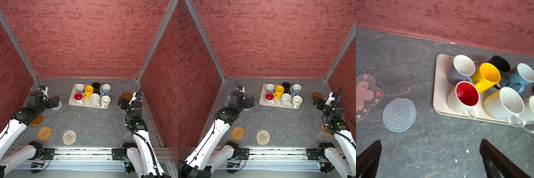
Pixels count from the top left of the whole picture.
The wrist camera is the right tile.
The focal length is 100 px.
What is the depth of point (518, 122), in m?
0.34
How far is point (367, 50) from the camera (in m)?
0.42
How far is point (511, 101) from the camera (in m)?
0.37
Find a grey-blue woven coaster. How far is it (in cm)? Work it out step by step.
Location: (399, 114)
Endpoints: (382, 115), (416, 115)
Span in pixels = 416 − 382 = 34 px
True span ≈ 10.8 cm
Depth = focal length × true span / span in pixels = 100 × 10.8 / 34 = 31.8 cm
